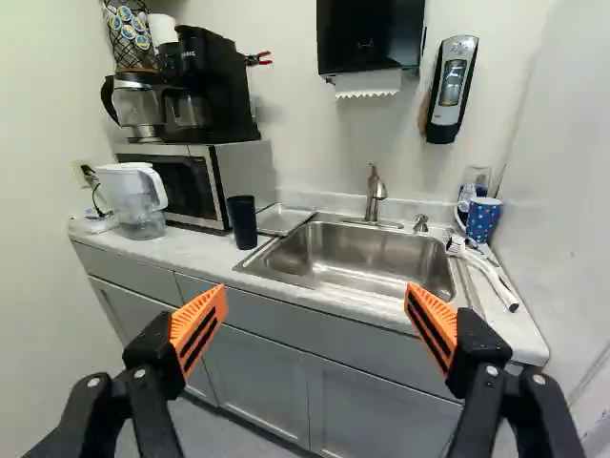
how far away is the tray from the camera in this shot
(A) 1013 mm
(B) 491 mm
(C) 2094 mm
(A)
For my lab report, what is the width of the dark cup?
(A) 106 mm
(B) 149 mm
(C) 209 mm
(D) 76 mm
(D)
How big is the dark cup along its longest side?
(A) 177 mm
(B) 369 mm
(C) 85 mm
(D) 41 mm
(A)
Report the depth value at the dark cup.
(A) 746 mm
(B) 456 mm
(C) 1222 mm
(D) 2001 mm
(A)
